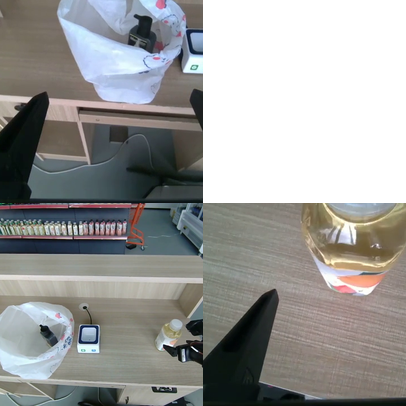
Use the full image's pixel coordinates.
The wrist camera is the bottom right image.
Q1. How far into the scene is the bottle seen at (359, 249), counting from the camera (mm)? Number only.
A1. 89

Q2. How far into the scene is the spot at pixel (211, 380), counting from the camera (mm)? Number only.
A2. 70

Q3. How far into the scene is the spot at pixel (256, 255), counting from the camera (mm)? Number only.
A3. 265

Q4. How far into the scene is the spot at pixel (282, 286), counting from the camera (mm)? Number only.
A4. 251

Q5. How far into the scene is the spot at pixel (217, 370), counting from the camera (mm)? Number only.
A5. 73

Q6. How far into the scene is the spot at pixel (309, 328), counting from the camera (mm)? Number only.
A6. 237

